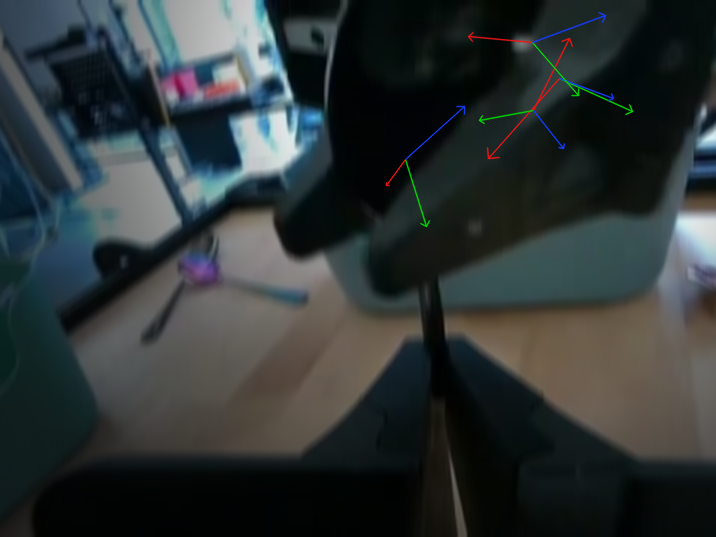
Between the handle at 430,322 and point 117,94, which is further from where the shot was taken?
Point 117,94.
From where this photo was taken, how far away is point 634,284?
0.31 m.
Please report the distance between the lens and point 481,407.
0.07 m.
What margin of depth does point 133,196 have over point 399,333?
3.75 m.
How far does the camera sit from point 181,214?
2.96 m.
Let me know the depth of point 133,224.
3.59 m.
